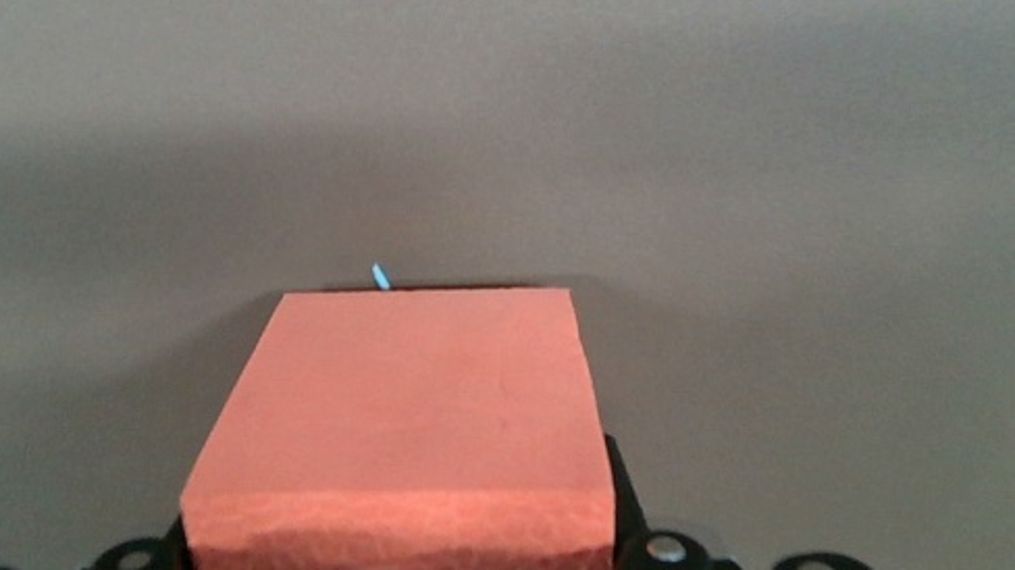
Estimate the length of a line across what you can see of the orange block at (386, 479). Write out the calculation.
True span ≈ 5.7 cm
Opposite edges: (190, 479), (610, 479)
Apparent span = 610 − 190 = 420 px
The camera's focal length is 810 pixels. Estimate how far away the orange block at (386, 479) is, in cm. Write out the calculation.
Depth = focal length × true span ÷ apparent span = 810 × 5.7 ÷ 420 = 11.0 cm
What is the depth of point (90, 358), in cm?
17.9
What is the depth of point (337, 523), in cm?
10.6
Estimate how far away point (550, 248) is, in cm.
17.6
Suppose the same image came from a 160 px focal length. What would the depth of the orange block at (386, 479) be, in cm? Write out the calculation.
Depth = focal length × true span ÷ apparent span = 160 × 5.7 ÷ 420 = 2.2 cm
